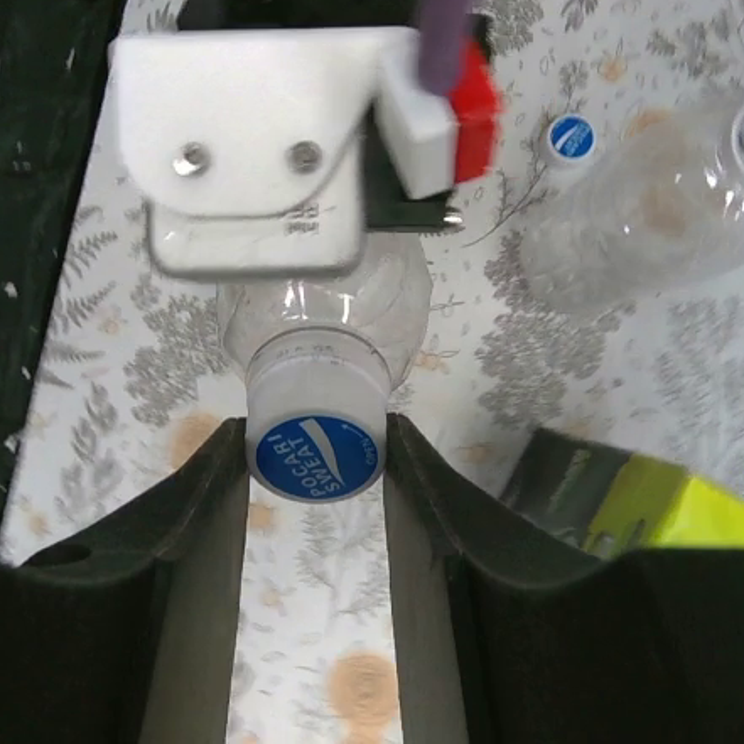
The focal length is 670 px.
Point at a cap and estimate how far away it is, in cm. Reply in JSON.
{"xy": [318, 382], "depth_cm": 13.3}
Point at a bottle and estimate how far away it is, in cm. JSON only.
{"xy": [697, 194], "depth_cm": 21.8}
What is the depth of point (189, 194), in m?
0.120
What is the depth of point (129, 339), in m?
0.403
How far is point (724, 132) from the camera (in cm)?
20.2
